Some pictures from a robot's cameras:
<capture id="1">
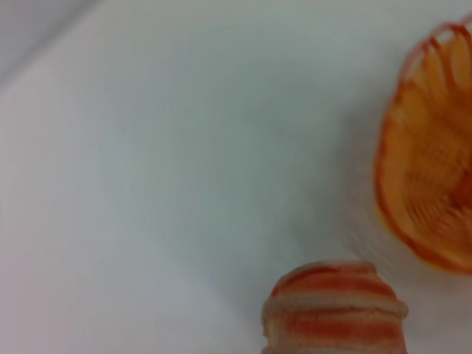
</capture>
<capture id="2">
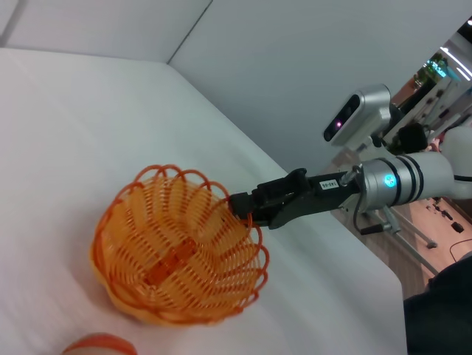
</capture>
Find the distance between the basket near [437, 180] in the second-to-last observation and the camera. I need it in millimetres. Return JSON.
{"estimate_mm": 294}
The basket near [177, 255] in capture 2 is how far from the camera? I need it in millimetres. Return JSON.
{"estimate_mm": 377}
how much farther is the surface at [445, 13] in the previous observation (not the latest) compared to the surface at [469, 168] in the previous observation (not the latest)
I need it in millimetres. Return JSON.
{"estimate_mm": 74}
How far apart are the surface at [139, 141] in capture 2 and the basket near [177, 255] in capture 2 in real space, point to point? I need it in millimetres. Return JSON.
{"estimate_mm": 195}
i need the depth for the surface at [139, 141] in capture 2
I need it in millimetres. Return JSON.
{"estimate_mm": 527}
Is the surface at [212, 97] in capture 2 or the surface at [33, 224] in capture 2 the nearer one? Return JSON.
{"estimate": "surface at [33, 224] in capture 2"}
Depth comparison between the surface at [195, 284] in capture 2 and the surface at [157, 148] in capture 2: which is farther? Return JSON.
{"estimate": "surface at [157, 148] in capture 2"}
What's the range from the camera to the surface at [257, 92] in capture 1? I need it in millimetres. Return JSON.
{"estimate_mm": 340}
